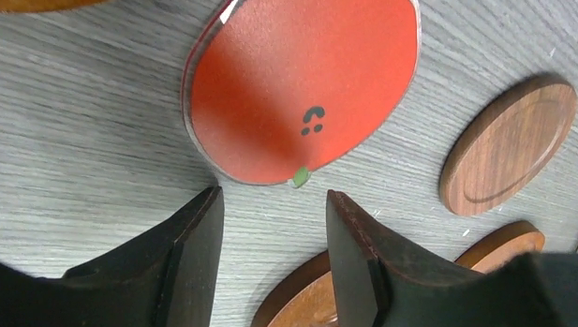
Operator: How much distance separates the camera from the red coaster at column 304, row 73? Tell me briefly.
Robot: About 13.1 centimeters from the camera.
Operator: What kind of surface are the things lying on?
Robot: They are lying on a grey surface with a wood-grain look.
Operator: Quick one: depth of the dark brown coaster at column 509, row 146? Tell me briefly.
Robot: Estimated at 21.7 centimeters.
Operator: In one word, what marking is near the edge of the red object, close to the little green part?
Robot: Face
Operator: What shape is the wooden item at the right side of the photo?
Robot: Round and flat, like a disc
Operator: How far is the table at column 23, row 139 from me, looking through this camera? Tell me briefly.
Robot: It's 10.6 centimeters away.
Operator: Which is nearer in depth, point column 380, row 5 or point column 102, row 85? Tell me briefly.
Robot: Point column 102, row 85 is nearer the lens.
